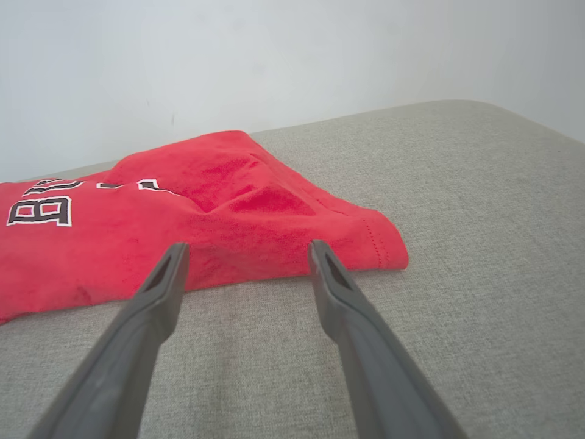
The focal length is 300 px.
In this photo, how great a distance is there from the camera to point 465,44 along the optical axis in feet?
1.793

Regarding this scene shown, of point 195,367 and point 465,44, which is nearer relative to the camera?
point 195,367

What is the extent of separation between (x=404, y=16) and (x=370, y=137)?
0.311 meters

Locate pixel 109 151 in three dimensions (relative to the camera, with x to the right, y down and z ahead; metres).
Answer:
(-0.353, -0.133, 0.549)

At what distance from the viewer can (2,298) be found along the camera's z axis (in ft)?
0.527

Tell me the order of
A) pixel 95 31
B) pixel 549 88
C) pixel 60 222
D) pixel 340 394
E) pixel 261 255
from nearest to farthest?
pixel 340 394 → pixel 261 255 → pixel 60 222 → pixel 95 31 → pixel 549 88

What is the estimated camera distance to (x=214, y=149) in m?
0.235

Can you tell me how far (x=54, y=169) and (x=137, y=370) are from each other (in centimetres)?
66.7

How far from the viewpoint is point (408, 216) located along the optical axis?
0.723 feet

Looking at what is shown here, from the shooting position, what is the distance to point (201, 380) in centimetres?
13.8

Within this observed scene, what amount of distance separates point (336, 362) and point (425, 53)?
574mm

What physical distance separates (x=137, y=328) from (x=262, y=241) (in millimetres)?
100

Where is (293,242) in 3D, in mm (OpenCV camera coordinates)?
(1, 13, 168)

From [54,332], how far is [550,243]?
31.2 cm

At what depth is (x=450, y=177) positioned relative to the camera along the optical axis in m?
0.257

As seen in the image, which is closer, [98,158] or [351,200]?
[351,200]

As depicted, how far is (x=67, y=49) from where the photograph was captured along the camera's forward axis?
458 millimetres

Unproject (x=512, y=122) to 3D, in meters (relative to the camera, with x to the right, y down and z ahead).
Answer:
(0.244, -0.107, 0.357)

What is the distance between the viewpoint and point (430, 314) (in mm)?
159

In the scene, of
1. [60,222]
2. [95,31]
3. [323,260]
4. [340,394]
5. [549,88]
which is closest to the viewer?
[323,260]

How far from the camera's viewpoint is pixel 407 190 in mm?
245

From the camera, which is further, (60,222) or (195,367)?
(60,222)

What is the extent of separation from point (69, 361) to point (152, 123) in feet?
1.596
